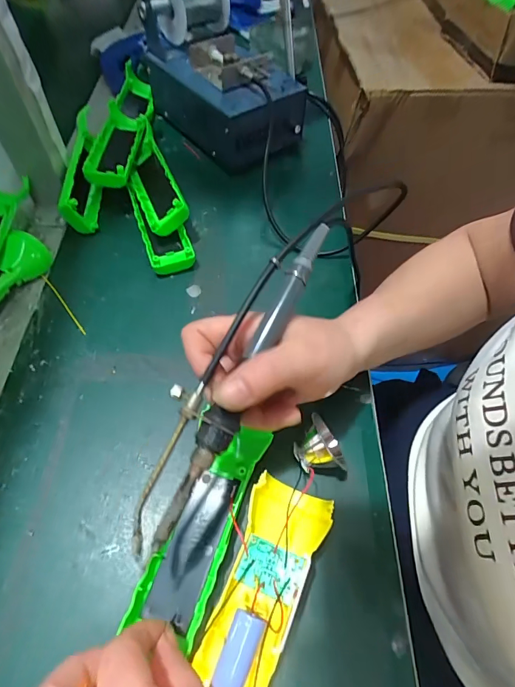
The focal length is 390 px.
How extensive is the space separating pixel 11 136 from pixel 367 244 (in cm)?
59.6

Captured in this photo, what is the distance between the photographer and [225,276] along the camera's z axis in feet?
1.283

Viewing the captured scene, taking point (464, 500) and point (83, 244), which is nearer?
point (464, 500)

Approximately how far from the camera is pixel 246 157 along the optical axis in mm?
488

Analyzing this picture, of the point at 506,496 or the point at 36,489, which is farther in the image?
the point at 36,489

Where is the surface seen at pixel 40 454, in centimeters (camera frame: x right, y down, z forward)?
(-16.0, 8.2, 28.7)

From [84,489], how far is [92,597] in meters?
0.067

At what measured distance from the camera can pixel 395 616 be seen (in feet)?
0.795

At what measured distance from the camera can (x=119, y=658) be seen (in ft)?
0.585

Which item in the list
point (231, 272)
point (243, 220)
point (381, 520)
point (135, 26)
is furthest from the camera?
point (135, 26)

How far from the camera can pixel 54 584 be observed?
0.246m

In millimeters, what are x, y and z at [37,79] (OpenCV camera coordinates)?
(-201, -240, 355)

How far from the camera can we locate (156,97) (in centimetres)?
54.7

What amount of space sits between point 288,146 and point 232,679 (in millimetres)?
522

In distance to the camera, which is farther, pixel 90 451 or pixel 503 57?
pixel 503 57

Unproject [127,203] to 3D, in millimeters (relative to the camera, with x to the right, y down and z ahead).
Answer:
(-145, -156, 433)

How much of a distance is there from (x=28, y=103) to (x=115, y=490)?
0.344 metres

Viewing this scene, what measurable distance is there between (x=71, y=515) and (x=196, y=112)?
1.500ft

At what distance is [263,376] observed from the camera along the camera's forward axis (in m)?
0.199

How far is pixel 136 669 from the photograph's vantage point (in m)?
0.171

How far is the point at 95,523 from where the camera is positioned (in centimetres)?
26.2

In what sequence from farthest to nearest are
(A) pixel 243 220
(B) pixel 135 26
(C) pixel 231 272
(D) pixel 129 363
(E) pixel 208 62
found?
1. (B) pixel 135 26
2. (E) pixel 208 62
3. (A) pixel 243 220
4. (C) pixel 231 272
5. (D) pixel 129 363

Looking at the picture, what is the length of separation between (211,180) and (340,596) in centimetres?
45.6
